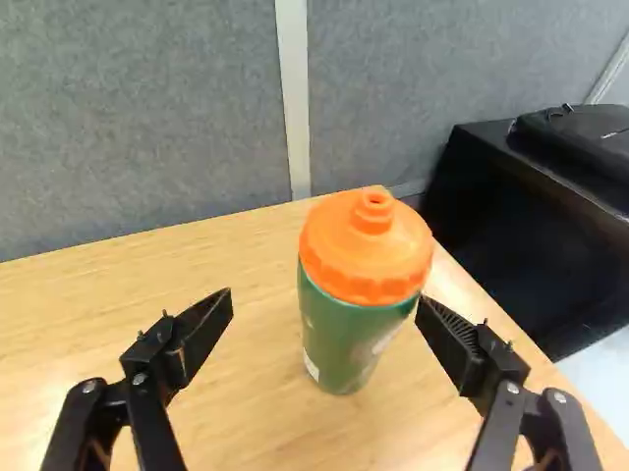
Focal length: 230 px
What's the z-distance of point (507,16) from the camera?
39.7 cm
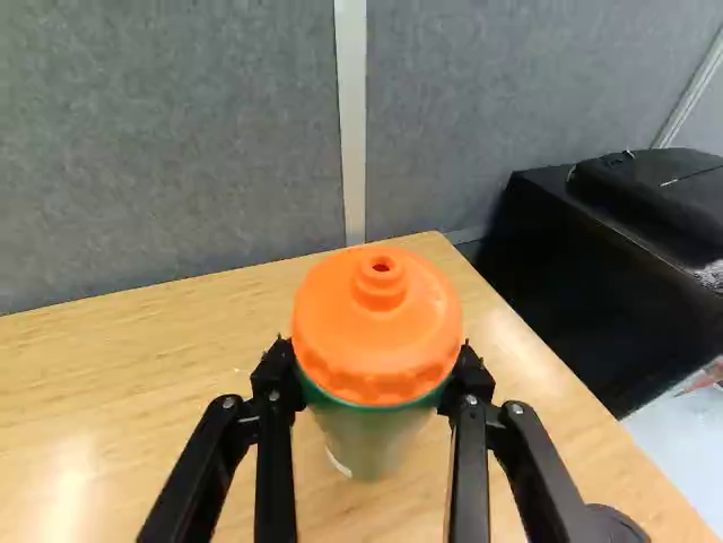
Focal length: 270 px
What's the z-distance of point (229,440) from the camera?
10.8 cm
